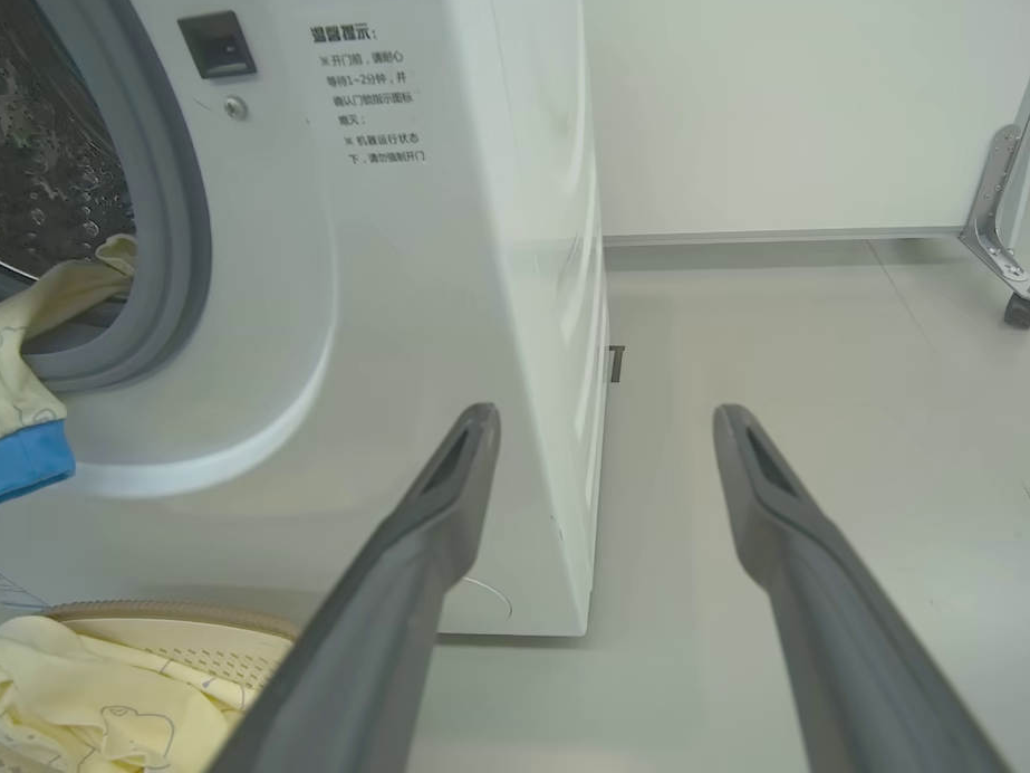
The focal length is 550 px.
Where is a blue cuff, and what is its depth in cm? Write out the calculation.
Position in the image: (17, 464)
Endpoints: (8, 436), (29, 491)
Apparent span = sqrt((29 - 8)^2 + (491 - 436)^2) = 59 px
Actual span ≈ 3.1 cm
Distance = focal length * actual span / apparent span = 550 * 3.1 / 59 = 28.9 cm
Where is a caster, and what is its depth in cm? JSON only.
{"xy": [1023, 311], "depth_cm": 73.9}
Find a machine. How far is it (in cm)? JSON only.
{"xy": [314, 123], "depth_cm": 18.4}
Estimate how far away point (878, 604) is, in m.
0.07
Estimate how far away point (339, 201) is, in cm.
20.2
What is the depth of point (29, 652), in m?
0.32
